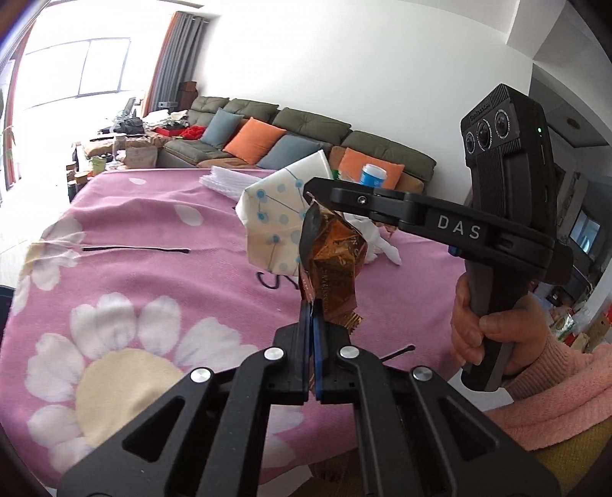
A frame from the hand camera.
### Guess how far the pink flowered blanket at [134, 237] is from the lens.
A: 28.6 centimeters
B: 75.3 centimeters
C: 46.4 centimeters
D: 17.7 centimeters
D: 17.7 centimeters

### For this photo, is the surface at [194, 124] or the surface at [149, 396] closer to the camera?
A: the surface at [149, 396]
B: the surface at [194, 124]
A: the surface at [149, 396]

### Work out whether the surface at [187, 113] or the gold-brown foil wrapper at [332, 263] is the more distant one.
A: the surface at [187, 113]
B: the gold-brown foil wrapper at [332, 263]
A: the surface at [187, 113]

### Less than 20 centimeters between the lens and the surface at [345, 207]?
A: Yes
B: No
A: Yes

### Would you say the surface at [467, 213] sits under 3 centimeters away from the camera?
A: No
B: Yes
A: No

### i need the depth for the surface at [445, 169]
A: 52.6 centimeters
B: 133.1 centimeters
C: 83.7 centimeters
B: 133.1 centimeters

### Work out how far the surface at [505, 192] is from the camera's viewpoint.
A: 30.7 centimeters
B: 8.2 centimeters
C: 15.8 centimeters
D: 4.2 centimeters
B: 8.2 centimeters

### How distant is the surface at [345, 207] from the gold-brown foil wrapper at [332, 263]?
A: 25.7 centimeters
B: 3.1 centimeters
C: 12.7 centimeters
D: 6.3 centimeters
B: 3.1 centimeters

